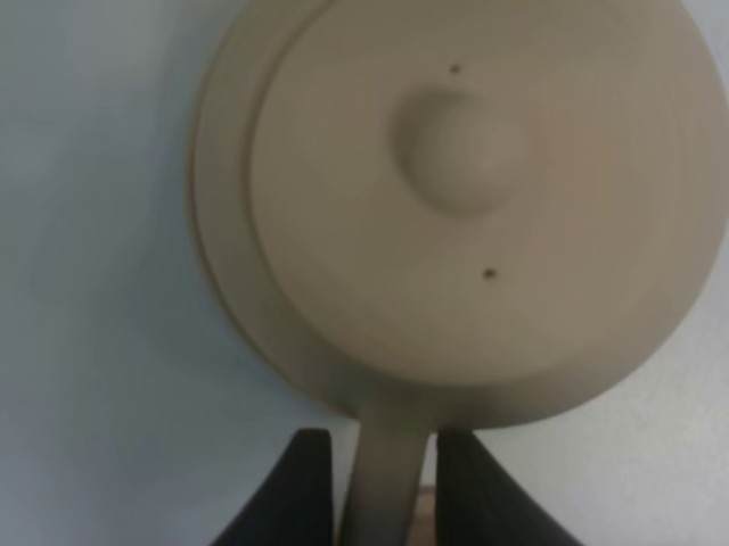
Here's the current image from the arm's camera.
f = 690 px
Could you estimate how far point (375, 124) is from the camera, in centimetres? In camera coordinates, point (375, 124) has a depth of 14cm.
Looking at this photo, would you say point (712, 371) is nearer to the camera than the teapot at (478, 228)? no
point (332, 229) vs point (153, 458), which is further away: Between point (153, 458) and point (332, 229), the one that lies farther from the camera is point (153, 458).
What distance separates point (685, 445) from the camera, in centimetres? The distance between the camera and point (685, 445) comes out to 16cm.
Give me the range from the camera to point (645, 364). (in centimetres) The distance between the camera and point (645, 364) comes out to 16cm.
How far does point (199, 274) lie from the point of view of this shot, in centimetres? In this image, the depth of point (199, 274) is roughly 16cm.
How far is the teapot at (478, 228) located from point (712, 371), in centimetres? In the real scene, the teapot at (478, 228) and point (712, 371) are separated by 7cm, point to point.
